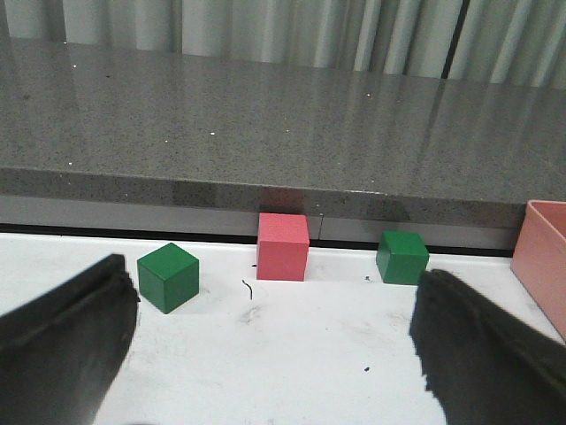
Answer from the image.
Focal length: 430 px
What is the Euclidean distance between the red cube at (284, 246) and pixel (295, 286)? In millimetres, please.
57 millimetres
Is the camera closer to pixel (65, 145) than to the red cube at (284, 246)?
no
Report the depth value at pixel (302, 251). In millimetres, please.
514 millimetres
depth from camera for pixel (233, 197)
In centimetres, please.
55.7 centimetres
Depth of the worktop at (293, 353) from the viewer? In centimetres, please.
44.5 centimetres
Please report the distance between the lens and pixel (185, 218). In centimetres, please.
57.4 centimetres
